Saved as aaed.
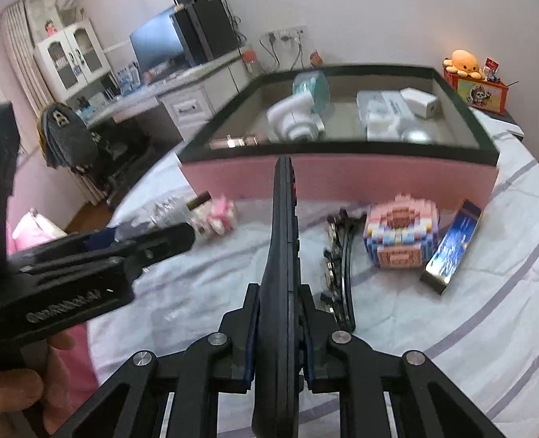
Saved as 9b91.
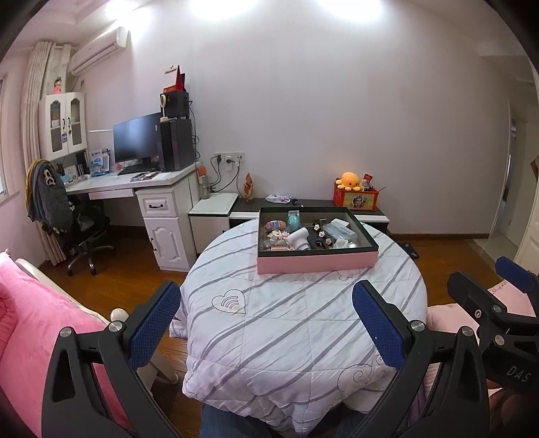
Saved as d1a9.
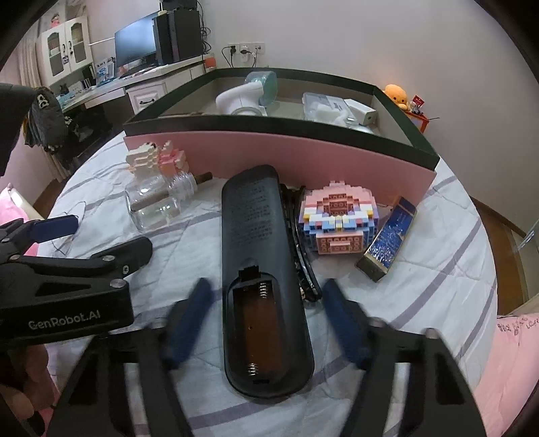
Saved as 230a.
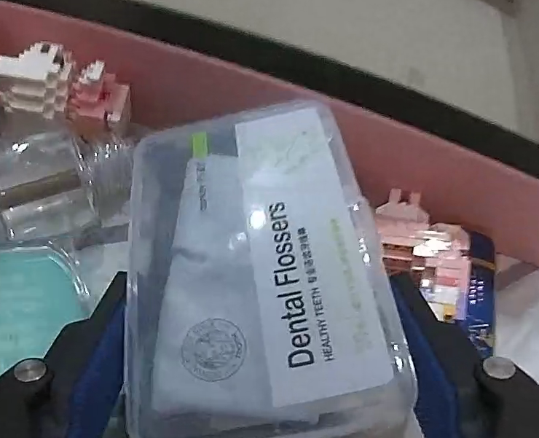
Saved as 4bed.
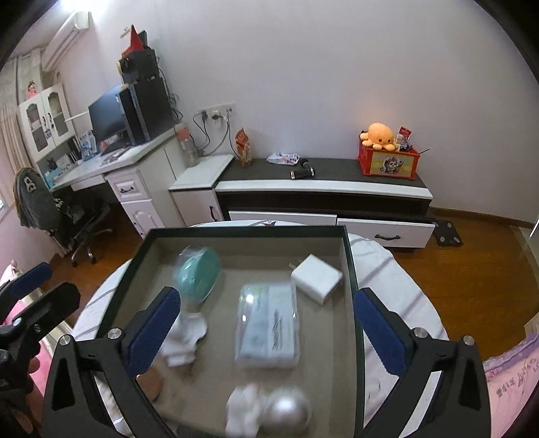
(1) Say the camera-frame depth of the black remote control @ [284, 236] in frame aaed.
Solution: 10.8 centimetres
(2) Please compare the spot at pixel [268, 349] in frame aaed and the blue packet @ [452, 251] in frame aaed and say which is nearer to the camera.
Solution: the spot at pixel [268, 349] in frame aaed
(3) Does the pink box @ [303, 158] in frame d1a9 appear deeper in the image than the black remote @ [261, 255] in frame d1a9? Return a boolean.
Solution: true
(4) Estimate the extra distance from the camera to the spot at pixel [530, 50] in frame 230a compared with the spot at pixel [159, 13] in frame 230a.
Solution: 10.8 centimetres
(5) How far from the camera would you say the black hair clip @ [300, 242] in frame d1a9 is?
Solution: 12.4 centimetres
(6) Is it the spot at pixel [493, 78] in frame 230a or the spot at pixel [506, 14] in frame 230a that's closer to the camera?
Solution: the spot at pixel [493, 78] in frame 230a
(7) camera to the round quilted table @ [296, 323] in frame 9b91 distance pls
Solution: 32.7 centimetres
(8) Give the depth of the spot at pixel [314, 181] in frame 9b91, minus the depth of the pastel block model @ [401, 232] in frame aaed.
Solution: 154.5 centimetres
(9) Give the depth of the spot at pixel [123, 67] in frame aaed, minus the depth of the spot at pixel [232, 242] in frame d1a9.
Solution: 153.1 centimetres
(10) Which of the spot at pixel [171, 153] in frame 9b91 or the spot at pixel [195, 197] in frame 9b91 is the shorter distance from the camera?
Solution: the spot at pixel [171, 153] in frame 9b91
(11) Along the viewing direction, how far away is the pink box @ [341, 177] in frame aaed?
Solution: 18.3 centimetres
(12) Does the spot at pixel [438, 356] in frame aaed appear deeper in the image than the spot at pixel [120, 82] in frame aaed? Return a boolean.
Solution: false
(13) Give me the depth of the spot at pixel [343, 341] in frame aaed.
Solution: 7.0 centimetres
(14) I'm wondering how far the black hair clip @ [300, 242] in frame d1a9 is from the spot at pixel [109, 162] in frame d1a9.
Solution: 25.5 centimetres
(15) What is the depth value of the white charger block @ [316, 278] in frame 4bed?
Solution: 23.1 centimetres
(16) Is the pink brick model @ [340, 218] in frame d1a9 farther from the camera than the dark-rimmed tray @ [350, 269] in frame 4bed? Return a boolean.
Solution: false
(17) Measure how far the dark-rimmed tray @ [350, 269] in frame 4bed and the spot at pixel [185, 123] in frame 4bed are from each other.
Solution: 141.3 centimetres
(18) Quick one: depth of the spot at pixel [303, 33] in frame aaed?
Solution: 109.7 centimetres
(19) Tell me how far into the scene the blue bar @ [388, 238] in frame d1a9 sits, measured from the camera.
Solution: 12.3 centimetres
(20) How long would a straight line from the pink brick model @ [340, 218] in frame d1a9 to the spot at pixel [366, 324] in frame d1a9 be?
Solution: 6.5 centimetres
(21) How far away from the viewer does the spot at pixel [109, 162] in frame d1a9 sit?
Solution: 20.3 centimetres
